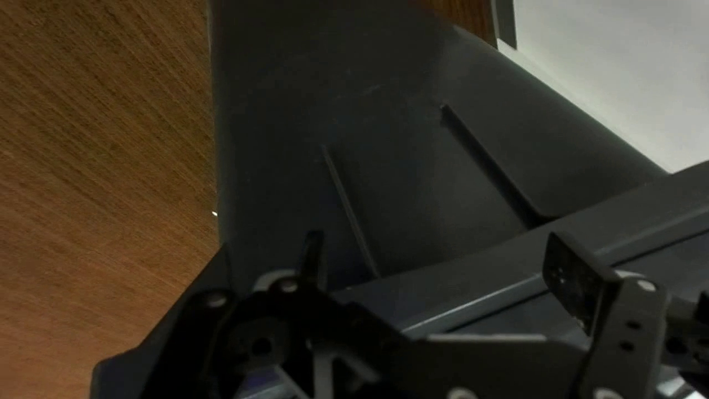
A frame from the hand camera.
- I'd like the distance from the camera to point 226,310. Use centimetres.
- 10.4 centimetres
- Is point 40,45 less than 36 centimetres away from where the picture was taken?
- no
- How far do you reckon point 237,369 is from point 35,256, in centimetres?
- 142.9 centimetres
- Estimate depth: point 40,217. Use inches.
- 44.3 inches
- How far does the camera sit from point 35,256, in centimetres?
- 120.3 centimetres
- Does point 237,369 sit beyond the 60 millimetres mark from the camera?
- yes
